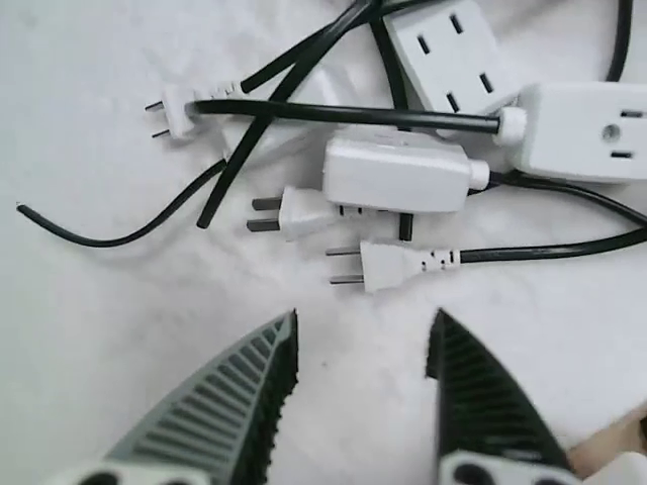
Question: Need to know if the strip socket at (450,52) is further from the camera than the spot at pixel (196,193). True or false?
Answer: False.

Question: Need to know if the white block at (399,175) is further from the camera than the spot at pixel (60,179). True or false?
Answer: False.

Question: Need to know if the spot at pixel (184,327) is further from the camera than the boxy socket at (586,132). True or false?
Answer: True.

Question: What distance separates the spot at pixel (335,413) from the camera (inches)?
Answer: 8.1 inches.

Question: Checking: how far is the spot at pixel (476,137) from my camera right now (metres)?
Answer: Roughly 0.166 metres.

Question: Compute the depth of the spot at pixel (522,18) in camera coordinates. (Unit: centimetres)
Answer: Somewhere near 15.2 centimetres.

